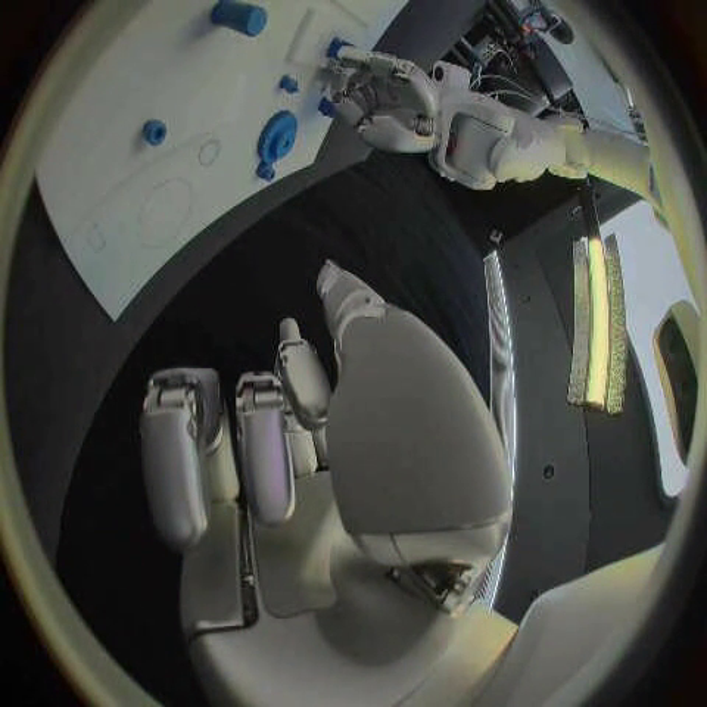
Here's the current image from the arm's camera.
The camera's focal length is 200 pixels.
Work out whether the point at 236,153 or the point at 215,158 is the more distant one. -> The point at 236,153.
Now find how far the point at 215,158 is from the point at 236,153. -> Around 1.2 inches.
